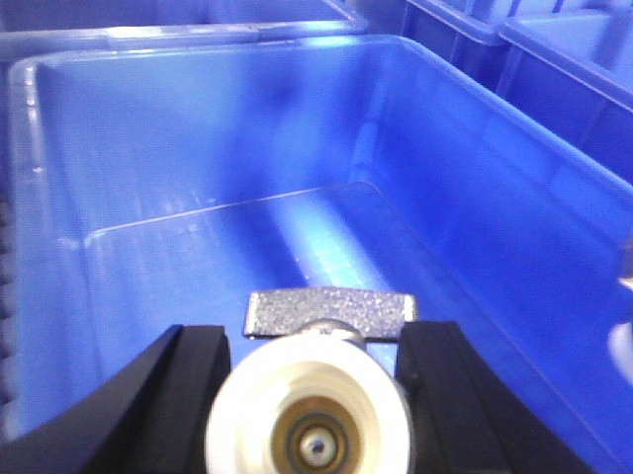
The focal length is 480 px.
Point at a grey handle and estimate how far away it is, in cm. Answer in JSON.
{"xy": [328, 314], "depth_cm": 11.0}
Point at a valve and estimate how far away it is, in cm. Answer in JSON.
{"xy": [309, 428], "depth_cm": 9.8}
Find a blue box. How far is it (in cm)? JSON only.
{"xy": [465, 168], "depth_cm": 40.4}
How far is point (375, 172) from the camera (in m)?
0.516
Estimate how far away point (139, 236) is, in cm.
43.1
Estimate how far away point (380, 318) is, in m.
0.114
